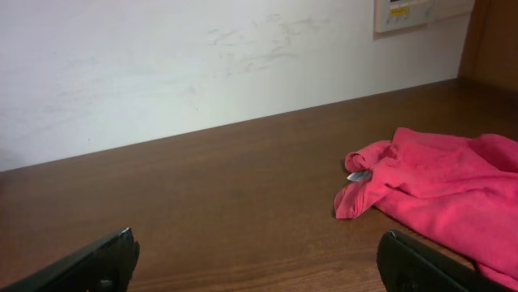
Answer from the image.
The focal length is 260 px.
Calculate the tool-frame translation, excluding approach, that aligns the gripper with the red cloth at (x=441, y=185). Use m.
It's 0.217 m right and 0.099 m down.
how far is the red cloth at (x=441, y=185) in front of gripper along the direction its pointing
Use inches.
It's 7.5 in.
